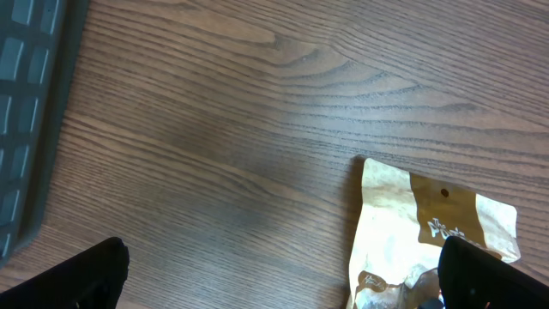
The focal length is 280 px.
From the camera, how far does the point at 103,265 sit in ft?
0.256

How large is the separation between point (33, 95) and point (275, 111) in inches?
7.20

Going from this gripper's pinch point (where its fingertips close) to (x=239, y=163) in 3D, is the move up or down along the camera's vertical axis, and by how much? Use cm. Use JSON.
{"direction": "up", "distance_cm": 2.6}

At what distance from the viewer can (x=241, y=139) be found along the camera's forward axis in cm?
25.4

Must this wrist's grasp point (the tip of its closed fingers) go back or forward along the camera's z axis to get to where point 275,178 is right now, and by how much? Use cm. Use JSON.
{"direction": "forward", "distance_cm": 16.2}

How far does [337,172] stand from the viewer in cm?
25.6

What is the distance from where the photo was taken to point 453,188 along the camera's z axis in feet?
0.828

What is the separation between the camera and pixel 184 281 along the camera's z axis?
270 mm

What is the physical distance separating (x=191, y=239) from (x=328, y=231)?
13.0 centimetres

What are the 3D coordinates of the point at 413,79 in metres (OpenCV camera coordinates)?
(0.122, -0.067, 0.246)

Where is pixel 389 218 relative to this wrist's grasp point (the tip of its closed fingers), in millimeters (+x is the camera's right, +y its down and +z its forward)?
(91, 16, 126)

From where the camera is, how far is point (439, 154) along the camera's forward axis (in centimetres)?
25.3

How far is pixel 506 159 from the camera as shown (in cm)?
25.3

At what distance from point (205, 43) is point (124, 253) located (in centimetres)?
20.2

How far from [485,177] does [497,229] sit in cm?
4.7

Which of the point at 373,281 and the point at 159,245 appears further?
the point at 159,245

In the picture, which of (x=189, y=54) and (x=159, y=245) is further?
(x=159, y=245)

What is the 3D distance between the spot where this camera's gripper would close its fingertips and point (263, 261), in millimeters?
185

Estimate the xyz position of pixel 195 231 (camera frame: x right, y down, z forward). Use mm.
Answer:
(-77, 72, 264)

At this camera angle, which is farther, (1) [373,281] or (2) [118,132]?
(2) [118,132]

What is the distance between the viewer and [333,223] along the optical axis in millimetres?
262

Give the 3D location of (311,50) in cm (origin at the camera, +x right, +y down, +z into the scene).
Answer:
(3.1, -9.2, 24.4)

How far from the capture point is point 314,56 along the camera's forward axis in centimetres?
24.5

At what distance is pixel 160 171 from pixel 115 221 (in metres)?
0.068

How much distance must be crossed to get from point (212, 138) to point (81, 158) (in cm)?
12.5
